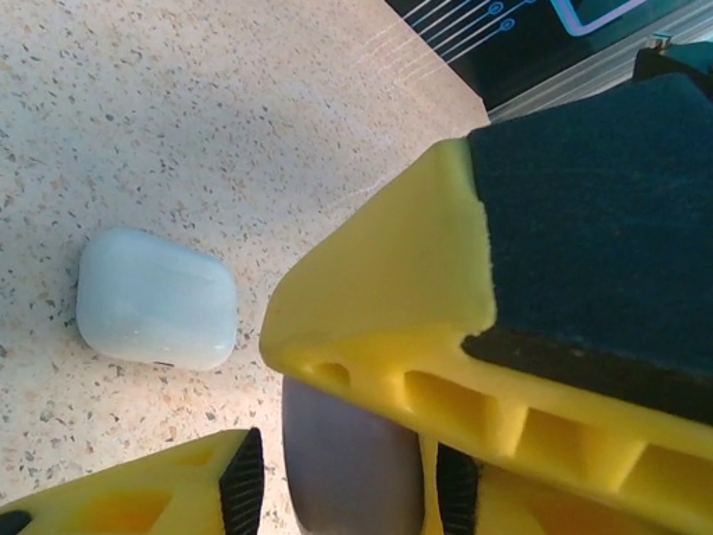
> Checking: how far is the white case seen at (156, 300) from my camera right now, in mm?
Somewhere near 175 mm.
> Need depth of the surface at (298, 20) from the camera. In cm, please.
Roughly 38.7 cm.
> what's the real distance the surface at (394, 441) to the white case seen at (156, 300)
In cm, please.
~12.6 cm
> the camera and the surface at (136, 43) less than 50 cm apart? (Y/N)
Y.
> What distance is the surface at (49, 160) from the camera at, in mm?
184 mm or so.
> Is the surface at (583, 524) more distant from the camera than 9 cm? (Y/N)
N.
